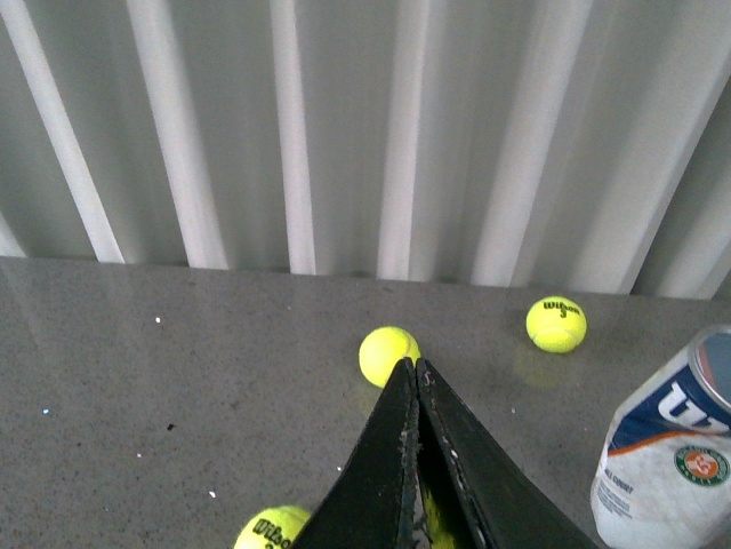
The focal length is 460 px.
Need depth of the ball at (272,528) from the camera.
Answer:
~12.2 in
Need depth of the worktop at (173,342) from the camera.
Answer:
~21.7 in
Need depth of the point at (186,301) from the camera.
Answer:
~24.4 in
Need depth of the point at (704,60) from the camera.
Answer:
~19.2 in
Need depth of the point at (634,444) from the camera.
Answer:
~12.5 in
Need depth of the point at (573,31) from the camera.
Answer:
~18.8 in
